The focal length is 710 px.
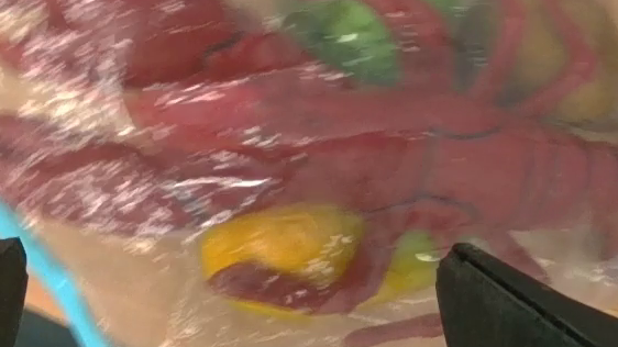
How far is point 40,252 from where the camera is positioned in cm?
24.1

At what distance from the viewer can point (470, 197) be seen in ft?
0.815

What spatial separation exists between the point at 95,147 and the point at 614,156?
0.183 m

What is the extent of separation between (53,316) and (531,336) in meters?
0.280

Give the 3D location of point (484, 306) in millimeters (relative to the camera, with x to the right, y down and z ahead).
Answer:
(30, 23, 126)

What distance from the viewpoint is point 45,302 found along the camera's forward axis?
1.095 feet

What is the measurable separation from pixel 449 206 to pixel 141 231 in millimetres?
104

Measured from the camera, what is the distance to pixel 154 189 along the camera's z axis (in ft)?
0.741

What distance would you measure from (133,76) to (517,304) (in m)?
0.147

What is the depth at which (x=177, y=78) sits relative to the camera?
22.1cm

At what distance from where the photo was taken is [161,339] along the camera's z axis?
10.14 inches

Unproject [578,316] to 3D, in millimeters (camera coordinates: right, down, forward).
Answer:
(38, 20, 105)

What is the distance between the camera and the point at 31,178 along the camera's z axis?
0.227 metres

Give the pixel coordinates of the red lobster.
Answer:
[394,155]

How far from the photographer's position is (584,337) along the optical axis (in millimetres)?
96
